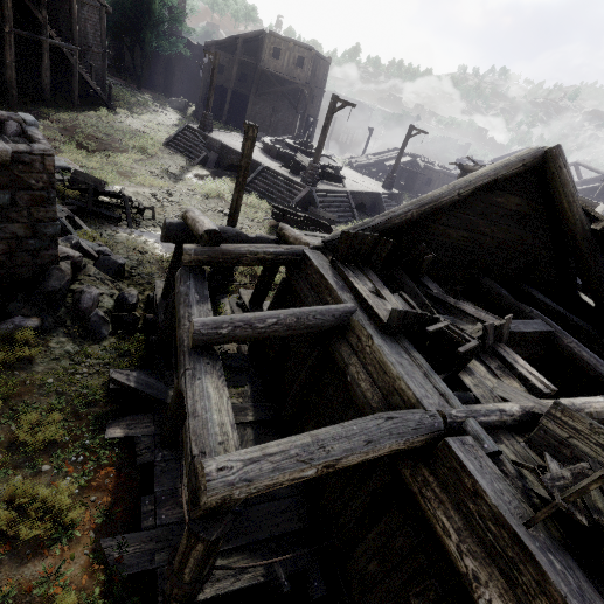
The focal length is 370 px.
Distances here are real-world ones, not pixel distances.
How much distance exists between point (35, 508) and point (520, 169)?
34.0ft

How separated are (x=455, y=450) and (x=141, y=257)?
11201mm

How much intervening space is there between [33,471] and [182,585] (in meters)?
2.85

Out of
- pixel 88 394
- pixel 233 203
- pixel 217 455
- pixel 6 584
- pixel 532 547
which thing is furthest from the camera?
pixel 233 203

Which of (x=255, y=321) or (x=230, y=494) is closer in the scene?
(x=230, y=494)

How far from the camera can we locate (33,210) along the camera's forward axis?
7.56 meters

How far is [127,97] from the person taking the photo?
33903mm

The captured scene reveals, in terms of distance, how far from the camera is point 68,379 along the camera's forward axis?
23.1 ft

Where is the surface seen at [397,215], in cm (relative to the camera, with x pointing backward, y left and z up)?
(-775, -200, 179)

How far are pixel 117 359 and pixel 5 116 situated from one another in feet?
16.9

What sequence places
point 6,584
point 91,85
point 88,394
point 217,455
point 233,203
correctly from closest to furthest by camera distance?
point 217,455 < point 6,584 < point 88,394 < point 233,203 < point 91,85

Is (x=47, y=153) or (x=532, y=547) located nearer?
(x=532, y=547)

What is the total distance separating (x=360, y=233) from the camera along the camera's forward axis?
6.89m

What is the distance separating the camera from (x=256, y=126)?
411 inches

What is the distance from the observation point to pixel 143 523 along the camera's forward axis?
5272 mm

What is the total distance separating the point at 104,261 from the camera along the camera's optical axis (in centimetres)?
1015

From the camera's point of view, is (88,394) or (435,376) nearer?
(435,376)

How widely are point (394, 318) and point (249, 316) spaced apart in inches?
81.4

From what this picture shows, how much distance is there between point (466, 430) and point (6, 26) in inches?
1174

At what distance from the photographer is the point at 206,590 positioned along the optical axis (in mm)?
4764

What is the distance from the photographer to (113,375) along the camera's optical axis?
668cm

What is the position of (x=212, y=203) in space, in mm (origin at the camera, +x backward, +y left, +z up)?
(-18707, 4412, 4836)

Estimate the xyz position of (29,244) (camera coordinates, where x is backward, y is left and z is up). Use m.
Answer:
(-7.84, 5.56, 1.16)
